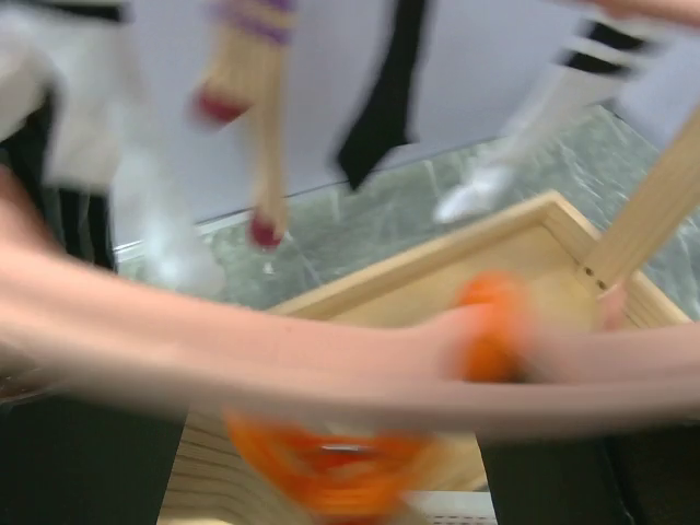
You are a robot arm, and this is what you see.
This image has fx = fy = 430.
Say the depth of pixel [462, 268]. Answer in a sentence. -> The camera is separated from pixel [462, 268] by 52.4cm.
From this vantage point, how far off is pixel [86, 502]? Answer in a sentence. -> Pixel [86, 502] lies at roughly 8.3cm from the camera.
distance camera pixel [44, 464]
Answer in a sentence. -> From where the picture was taken, pixel [44, 464] is about 7.1cm away.
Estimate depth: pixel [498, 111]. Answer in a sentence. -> The z-distance from the camera to pixel [498, 111] is 63.3cm.
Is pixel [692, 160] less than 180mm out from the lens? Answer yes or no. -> No
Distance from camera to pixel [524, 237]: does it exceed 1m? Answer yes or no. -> No
